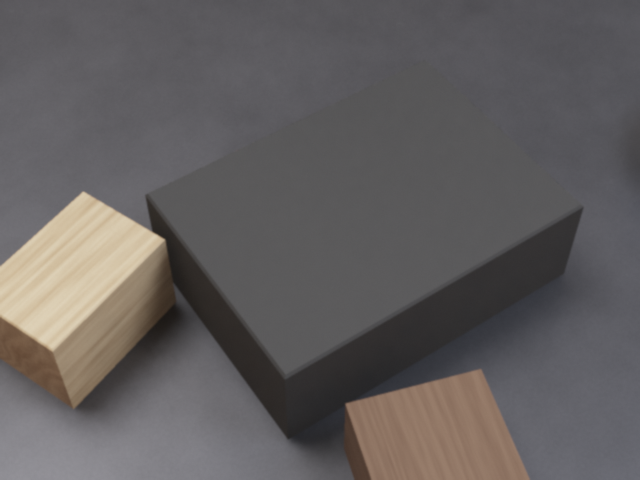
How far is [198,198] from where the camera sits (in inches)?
13.08

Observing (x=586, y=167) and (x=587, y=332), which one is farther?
(x=586, y=167)

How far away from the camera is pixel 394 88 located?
36.2cm

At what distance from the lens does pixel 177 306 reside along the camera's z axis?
0.351m

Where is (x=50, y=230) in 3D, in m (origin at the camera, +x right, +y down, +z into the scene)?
(-0.082, -0.003, 0.328)

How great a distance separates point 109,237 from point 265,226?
0.155 ft

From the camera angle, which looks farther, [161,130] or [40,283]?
[161,130]

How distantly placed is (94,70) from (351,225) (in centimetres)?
14.9

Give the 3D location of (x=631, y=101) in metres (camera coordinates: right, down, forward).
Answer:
(0.118, -0.052, 0.409)

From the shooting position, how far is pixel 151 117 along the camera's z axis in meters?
0.404

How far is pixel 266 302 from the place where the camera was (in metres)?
0.308

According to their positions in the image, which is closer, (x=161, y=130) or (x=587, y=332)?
(x=587, y=332)

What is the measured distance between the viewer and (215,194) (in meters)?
0.333

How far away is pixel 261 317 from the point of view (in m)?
0.305

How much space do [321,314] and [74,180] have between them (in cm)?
12.6

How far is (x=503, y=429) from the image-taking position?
0.294 meters

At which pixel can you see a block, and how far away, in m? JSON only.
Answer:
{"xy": [81, 297], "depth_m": 0.313}

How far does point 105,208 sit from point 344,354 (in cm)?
8.9
